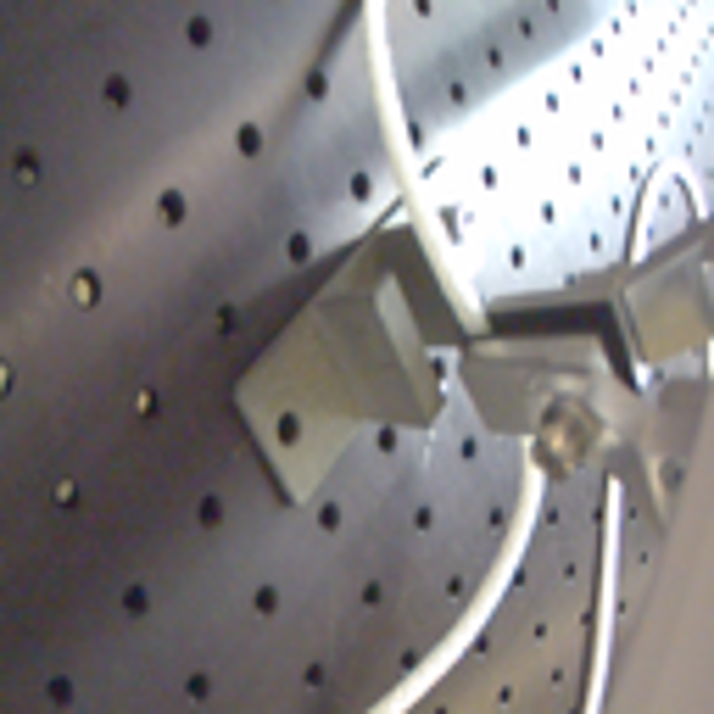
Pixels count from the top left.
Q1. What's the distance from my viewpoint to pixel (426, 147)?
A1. 17.5 centimetres

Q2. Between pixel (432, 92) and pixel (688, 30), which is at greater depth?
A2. pixel (688, 30)

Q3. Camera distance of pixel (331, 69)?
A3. 15.4 centimetres

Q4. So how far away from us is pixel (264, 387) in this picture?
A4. 14.1 centimetres

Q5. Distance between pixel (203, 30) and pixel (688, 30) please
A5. 30.9 centimetres

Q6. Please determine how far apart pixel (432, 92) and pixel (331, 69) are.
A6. 3.8 centimetres

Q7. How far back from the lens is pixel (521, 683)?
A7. 21.1 centimetres

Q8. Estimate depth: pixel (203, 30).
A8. 13.5 centimetres

